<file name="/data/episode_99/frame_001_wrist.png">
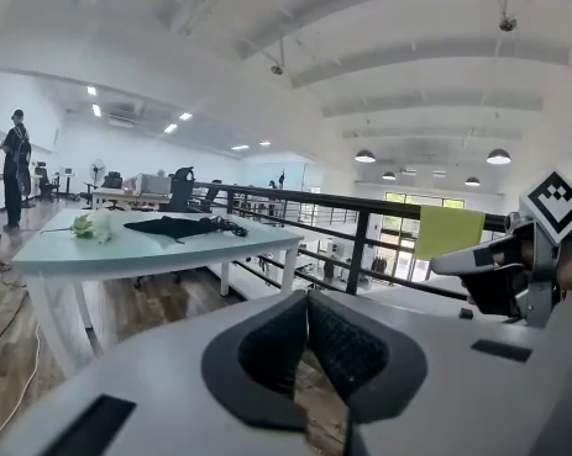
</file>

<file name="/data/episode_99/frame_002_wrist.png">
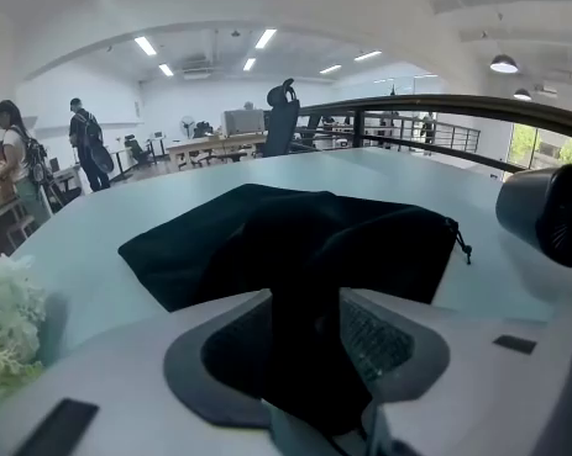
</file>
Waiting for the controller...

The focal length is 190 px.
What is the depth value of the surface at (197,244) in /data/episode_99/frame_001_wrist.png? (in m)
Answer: 0.70 m
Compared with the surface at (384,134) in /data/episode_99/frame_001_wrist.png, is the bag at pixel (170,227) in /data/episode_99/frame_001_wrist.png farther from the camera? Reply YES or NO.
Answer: NO
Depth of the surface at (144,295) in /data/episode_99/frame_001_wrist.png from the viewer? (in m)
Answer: 1.41 m
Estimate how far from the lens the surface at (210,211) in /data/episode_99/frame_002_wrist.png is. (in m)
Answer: 0.27 m
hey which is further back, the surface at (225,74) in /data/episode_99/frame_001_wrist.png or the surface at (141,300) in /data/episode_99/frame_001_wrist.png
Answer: the surface at (225,74) in /data/episode_99/frame_001_wrist.png
